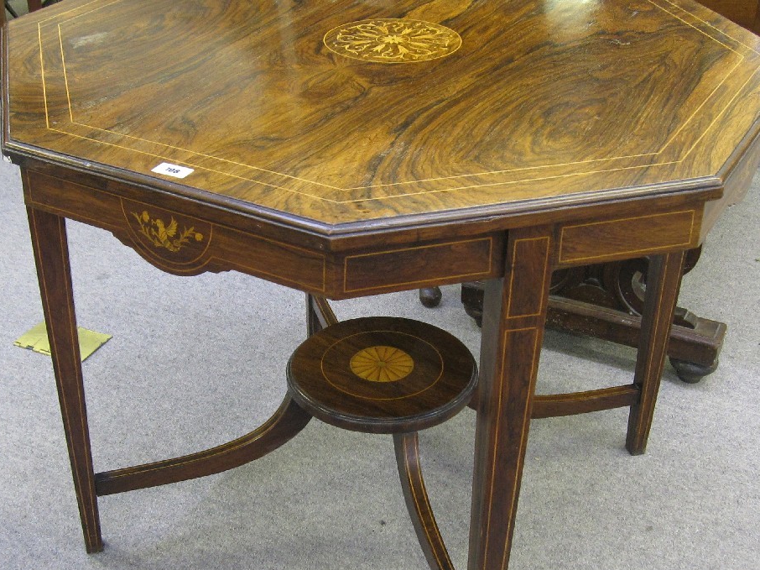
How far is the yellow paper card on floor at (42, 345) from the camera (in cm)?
218.6
